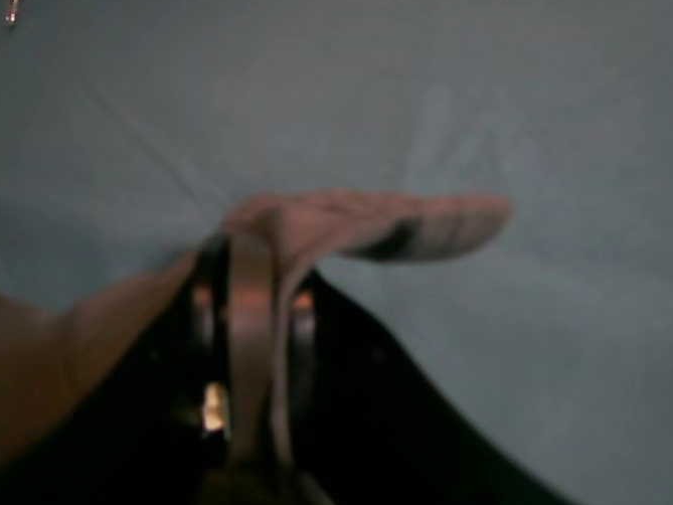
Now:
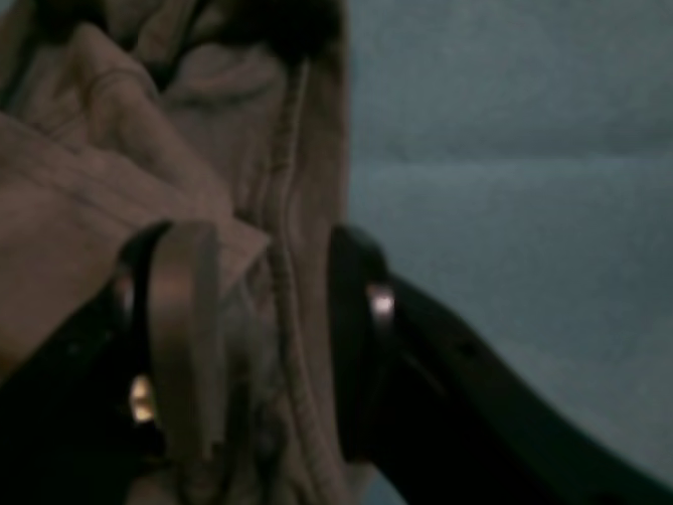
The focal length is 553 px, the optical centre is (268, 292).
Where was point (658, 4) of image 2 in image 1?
out of view
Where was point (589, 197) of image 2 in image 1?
out of view
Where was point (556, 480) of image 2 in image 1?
on the gripper
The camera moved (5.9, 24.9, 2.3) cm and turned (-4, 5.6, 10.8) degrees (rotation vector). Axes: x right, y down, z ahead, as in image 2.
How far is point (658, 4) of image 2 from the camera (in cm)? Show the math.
Same point in image 1: out of view, so can't triangulate
Depth by eye ~ 14.9 cm
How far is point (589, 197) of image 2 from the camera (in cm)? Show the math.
Same point in image 1: out of view, so can't triangulate
Depth by eye ~ 15.3 cm
